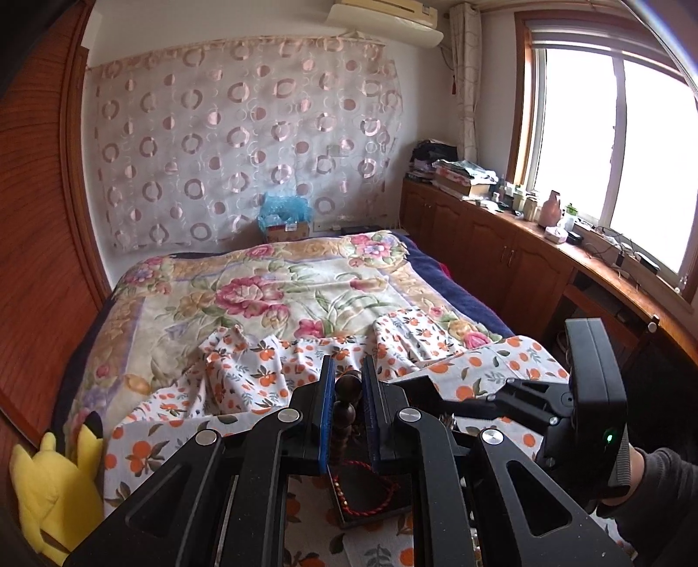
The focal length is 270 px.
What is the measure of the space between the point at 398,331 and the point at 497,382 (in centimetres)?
49.4

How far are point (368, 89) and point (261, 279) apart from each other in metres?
1.58

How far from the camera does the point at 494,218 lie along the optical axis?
4.373 feet

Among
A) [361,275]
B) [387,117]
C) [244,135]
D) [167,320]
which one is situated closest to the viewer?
[167,320]

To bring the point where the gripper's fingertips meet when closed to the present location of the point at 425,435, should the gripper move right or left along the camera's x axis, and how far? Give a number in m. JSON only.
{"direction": "right", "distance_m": 0.023}

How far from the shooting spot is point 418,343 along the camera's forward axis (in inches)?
30.29

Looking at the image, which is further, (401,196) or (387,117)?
(401,196)

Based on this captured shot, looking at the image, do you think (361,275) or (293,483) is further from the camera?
(361,275)

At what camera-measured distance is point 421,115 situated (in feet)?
5.77

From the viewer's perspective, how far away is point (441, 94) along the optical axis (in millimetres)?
1681

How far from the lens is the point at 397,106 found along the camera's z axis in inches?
65.02

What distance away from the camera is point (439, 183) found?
5.644 feet

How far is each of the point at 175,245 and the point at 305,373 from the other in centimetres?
163.0

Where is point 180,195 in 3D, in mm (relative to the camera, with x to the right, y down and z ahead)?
(-1146, -692, 1474)

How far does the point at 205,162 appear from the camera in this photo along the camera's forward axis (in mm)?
1434

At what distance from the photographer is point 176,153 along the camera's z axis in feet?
4.29

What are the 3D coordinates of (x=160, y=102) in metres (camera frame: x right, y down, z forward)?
(-1.209, -1.252, 1.052)

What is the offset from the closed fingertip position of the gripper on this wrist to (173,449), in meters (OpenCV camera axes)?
(-0.196, 0.136, 0.086)

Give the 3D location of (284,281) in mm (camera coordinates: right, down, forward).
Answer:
(-256, -59, 1046)

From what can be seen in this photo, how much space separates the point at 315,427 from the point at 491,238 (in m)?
1.60

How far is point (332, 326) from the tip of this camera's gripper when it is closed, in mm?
705

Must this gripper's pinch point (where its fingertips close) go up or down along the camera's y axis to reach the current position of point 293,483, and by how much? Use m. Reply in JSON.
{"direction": "down", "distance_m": 0.149}

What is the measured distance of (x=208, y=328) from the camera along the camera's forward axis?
777 millimetres

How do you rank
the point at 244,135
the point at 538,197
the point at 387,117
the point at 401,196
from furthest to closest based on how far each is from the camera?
the point at 401,196
the point at 387,117
the point at 244,135
the point at 538,197

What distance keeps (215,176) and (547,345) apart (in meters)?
2.32

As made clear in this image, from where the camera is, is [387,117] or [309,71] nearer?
[309,71]

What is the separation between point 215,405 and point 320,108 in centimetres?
184.1
